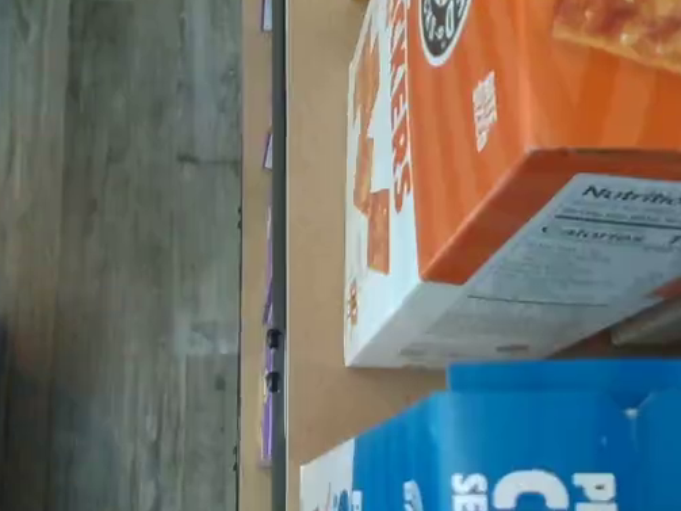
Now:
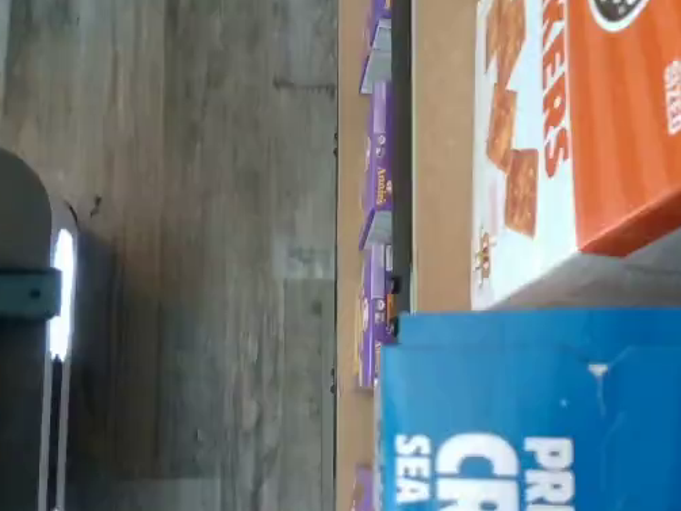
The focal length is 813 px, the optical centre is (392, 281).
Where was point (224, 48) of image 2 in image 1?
[126, 124]
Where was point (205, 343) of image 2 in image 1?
[100, 423]
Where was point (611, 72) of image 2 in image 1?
[437, 103]
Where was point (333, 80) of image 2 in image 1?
[238, 155]
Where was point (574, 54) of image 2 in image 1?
[412, 93]
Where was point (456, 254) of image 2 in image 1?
[330, 303]
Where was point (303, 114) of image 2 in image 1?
[208, 189]
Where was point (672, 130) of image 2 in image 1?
[479, 148]
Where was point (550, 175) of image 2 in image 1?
[398, 210]
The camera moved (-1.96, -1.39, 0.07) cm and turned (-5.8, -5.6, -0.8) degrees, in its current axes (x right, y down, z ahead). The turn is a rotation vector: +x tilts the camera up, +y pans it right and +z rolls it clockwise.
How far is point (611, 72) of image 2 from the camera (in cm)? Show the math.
In image 1: (437, 103)
Lens distortion: small
Corrected for the turn = (437, 103) rotated by (5.8, 5.6, 0.8) degrees = (523, 13)
Parallax in x = 523 - 611 = -88 px
Pixels from centre = 523 - 392 = 131 px
Depth = (focal length × move right - pixels from centre × move ahead) / parallax = (813 × (-1.96) - 131 × 0.07) / (-88) = (-1593.48 - 9.17) / (-88) = -1602.65 / (-88) = 18.2 cm
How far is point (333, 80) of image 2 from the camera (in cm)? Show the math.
In image 1: (238, 155)
Lens distortion: small
Corrected for the turn = (238, 155) rotated by (5.8, 5.6, 0.8) degrees = (319, 70)
Parallax in x = 319 - 333 = -14 px
Pixels from centre = 319 - 392 = -73 px
Depth = (focal length × move right - pixels from centre × move ahead) / parallax = (813 × (-1.96) - (-73) × 0.07) / (-14) = (-1593.48 - (-5.11)) / (-14) = -1588.37 / (-14) = 113.5 cm
